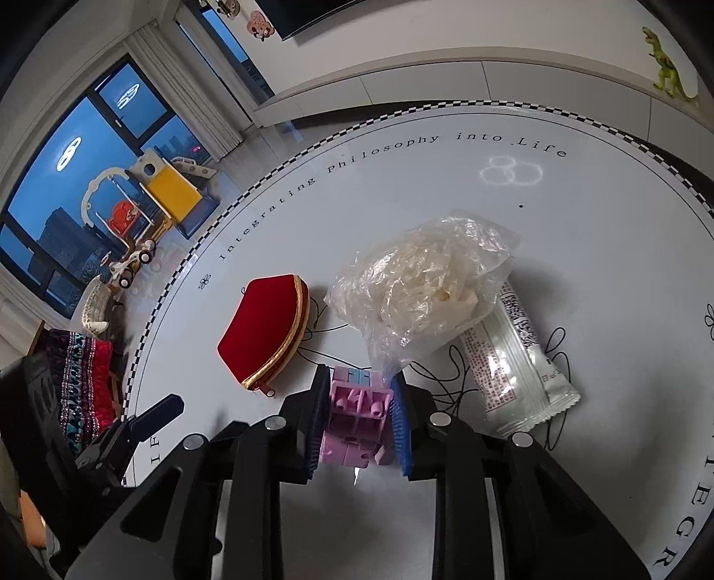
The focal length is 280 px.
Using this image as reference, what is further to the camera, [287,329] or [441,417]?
[287,329]

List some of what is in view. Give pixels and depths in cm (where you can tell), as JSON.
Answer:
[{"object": "crumpled clear plastic bag", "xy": [429, 286]}, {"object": "pink plastic toy block", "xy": [355, 417], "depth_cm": 10.0}]

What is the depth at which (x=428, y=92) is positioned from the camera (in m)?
0.87

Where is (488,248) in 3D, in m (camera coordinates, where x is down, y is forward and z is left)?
(-0.021, 0.100, -0.052)

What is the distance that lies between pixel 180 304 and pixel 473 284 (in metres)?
0.35

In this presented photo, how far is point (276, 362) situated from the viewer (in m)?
0.17

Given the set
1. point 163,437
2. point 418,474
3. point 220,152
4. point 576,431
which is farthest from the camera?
point 220,152

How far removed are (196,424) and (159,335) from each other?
0.17 meters

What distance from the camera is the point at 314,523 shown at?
119 millimetres

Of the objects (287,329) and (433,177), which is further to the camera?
(433,177)

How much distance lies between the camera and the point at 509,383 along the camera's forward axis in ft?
0.34

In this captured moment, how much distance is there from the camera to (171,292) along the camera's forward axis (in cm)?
34.3

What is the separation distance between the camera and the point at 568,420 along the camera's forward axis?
97 mm

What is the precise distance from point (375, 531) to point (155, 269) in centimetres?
229.2

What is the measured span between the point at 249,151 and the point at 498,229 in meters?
2.77

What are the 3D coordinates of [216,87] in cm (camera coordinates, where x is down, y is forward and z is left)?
(-255.0, 216.6, 169.3)

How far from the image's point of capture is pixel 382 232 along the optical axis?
0.714 feet

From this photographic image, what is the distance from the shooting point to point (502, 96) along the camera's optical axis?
681 millimetres
